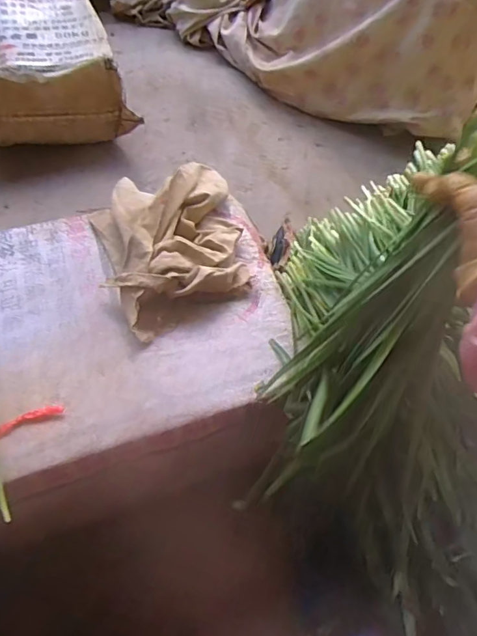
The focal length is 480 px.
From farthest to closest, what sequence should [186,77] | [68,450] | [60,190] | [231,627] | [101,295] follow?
[186,77] → [60,190] → [231,627] → [101,295] → [68,450]

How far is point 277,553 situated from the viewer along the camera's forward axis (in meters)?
0.695

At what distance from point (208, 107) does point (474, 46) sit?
24.82 inches

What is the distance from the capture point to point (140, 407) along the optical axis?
20.43 inches

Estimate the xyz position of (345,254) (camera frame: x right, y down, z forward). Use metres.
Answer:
(0.126, -0.077, 0.575)

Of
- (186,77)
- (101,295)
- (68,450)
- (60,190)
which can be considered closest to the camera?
(68,450)

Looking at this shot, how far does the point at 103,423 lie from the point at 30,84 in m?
0.805

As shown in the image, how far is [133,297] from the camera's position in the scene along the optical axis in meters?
0.554

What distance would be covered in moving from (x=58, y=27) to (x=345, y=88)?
2.332 feet

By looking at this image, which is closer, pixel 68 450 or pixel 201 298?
pixel 68 450

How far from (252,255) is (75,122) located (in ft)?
2.123

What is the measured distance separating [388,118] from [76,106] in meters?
0.736

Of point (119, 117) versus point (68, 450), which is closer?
point (68, 450)

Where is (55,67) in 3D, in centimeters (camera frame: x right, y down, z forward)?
(-39.3, -53.7, 95.7)

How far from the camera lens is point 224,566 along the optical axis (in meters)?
0.679

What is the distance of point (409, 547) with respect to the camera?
0.487 meters

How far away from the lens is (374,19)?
1047 mm

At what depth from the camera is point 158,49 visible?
53.94 inches

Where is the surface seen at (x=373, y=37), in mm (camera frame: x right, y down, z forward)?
(313, -651, 1066)

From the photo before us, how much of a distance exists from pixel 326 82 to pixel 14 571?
1.154 meters

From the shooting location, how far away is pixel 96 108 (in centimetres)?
103.2

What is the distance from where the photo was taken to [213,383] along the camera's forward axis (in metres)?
0.542

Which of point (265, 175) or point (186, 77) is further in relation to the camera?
point (186, 77)
